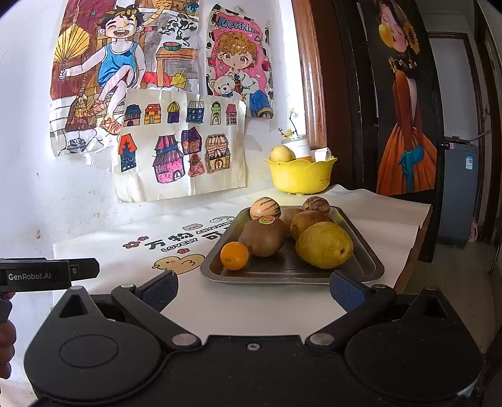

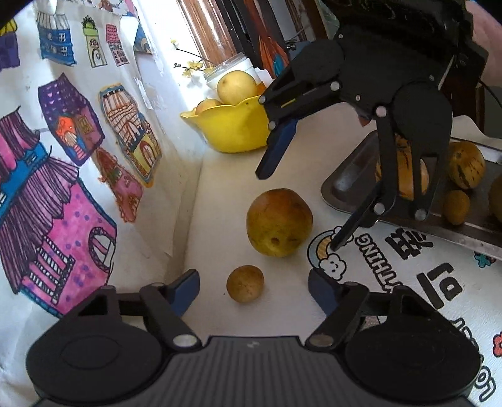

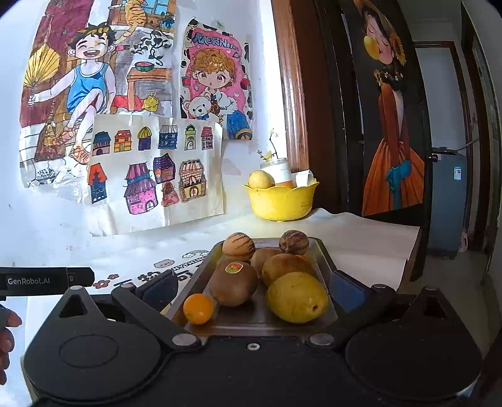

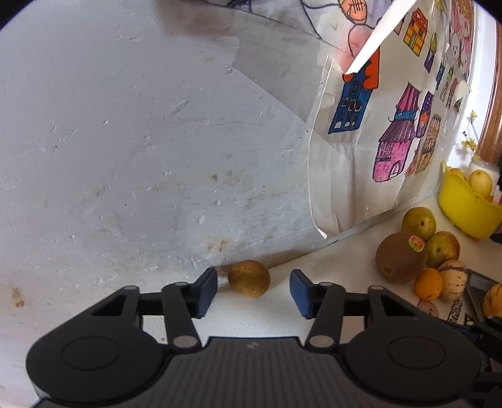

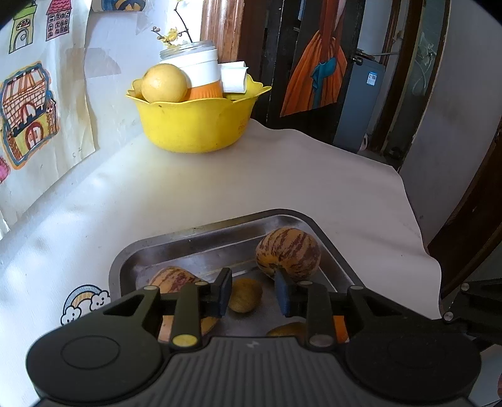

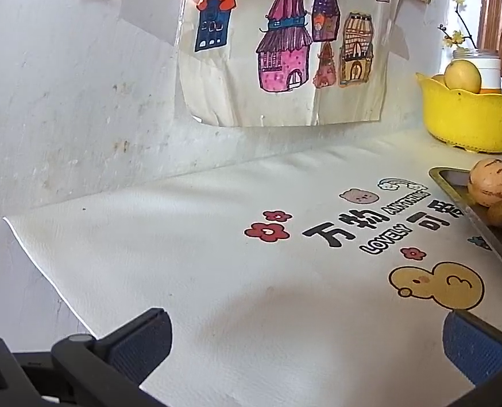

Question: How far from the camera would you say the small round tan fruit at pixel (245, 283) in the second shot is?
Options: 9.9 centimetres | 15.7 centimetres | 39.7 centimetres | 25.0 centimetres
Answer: 15.7 centimetres

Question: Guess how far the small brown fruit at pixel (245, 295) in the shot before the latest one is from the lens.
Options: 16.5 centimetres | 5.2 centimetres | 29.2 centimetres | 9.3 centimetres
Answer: 16.5 centimetres

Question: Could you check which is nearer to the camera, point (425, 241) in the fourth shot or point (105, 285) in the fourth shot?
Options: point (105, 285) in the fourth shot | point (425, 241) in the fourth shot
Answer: point (105, 285) in the fourth shot

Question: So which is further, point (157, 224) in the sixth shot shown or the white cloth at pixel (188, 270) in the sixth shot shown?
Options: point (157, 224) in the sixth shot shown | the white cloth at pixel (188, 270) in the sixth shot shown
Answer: point (157, 224) in the sixth shot shown

